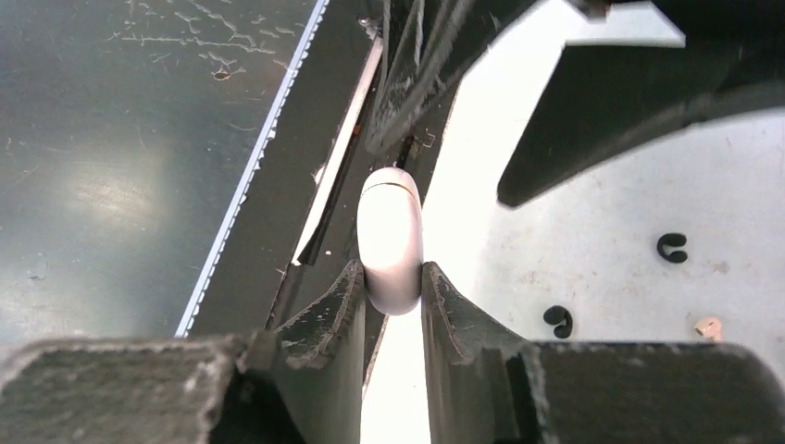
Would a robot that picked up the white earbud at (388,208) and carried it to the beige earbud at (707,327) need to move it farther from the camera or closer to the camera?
farther
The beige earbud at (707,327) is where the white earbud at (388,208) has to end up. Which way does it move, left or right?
right
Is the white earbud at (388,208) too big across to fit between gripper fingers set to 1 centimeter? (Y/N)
Y
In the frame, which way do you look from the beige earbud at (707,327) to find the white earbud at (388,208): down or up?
up
